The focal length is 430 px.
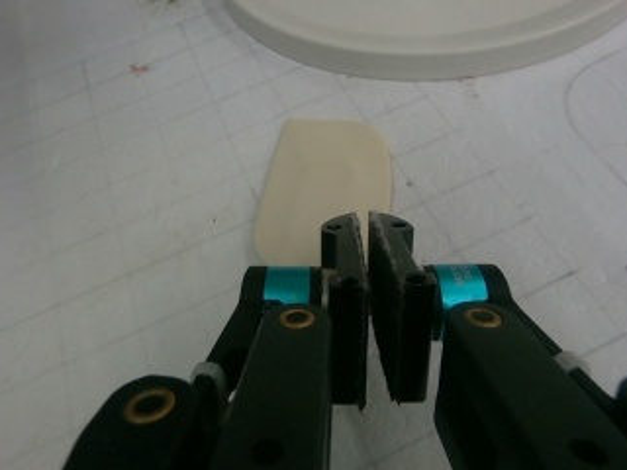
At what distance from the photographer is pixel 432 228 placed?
129 millimetres

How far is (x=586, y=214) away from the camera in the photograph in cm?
12.3

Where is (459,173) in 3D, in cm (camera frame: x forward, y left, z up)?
(13.6, -4.7, 2.0)

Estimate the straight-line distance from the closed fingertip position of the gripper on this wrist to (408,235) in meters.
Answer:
0.027

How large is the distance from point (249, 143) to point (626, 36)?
0.474 feet

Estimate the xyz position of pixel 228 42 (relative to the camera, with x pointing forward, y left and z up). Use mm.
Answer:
(187, 37, 85)

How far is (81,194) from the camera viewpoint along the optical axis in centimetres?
15.6

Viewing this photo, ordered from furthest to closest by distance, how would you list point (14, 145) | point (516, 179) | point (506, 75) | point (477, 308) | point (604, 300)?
point (14, 145) → point (506, 75) → point (516, 179) → point (604, 300) → point (477, 308)

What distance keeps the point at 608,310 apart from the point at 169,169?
5.68 inches

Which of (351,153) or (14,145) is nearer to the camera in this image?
(351,153)

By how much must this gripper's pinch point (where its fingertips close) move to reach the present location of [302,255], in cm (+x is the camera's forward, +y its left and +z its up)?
(1.2, 1.4, 0.0)

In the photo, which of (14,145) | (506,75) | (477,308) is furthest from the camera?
(14,145)

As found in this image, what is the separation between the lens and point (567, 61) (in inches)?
5.99

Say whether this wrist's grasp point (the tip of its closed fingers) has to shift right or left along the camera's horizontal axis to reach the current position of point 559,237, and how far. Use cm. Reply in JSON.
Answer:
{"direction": "right", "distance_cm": 6.0}

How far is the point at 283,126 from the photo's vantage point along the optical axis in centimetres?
15.8

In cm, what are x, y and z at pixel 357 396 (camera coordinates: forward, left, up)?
(7.2, -0.7, -2.7)

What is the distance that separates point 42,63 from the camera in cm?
20.0

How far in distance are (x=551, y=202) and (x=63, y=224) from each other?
0.162m

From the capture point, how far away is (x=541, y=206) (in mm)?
126

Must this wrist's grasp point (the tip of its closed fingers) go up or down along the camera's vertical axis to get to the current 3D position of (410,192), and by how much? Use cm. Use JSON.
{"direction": "up", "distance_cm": 2.0}

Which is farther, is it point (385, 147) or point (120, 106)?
point (120, 106)

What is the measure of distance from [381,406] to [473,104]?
0.349 feet

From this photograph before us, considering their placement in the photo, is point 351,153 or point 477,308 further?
point 351,153

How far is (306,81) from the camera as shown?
16.7cm

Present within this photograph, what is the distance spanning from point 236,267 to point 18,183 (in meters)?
0.100

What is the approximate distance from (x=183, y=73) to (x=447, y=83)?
108mm

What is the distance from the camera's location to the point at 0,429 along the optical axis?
119mm
